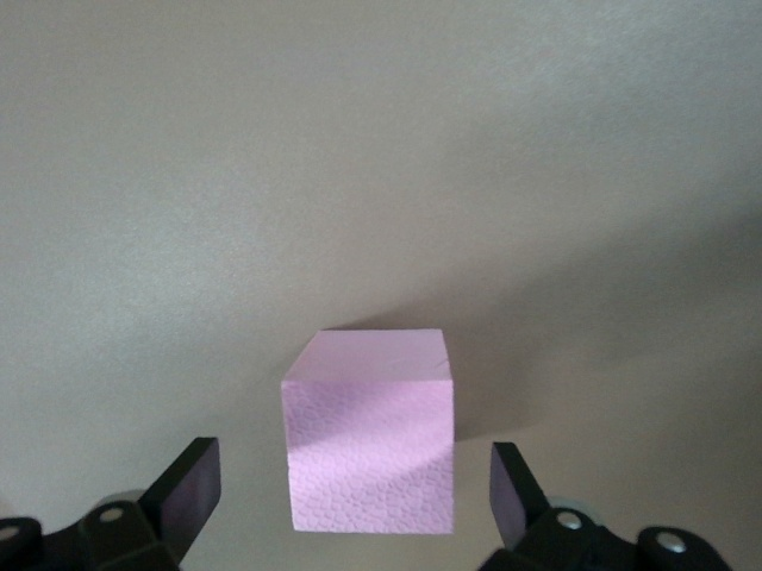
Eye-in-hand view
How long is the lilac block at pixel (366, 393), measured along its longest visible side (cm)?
8.2
